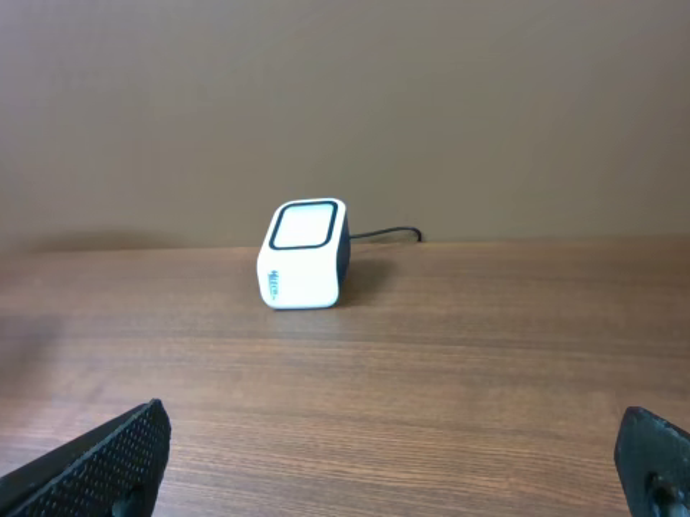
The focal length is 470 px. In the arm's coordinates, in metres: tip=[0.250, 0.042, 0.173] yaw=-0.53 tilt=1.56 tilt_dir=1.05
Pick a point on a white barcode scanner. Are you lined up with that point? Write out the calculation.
White barcode scanner: at (302, 263)
Spot straight below the gripper: below the picture
Gap right in the picture ≈ -0.114 m
Gap up in the picture ≈ 0.373 m
Picture right, in the arm's axes = (cos(yaw), sin(yaw)) = (cos(-0.53), sin(-0.53)) = (0.863, -0.506)
Picture up, in the arm's axes = (-sin(yaw), cos(yaw)) = (0.506, 0.863)
Move = gap right * picture right + gap up * picture up = -0.114 * (0.863, -0.506) + 0.373 * (0.506, 0.863) = (0.090, 0.380) m
Target = tip + move = (0.250, 0.042) + (0.090, 0.380) = (0.340, 0.422) m
Length of the move = sqrt(0.090^2 + 0.380^2) = 0.391 m
Lined up (within 0.02 m)? 0.391 >= 0.02, so no
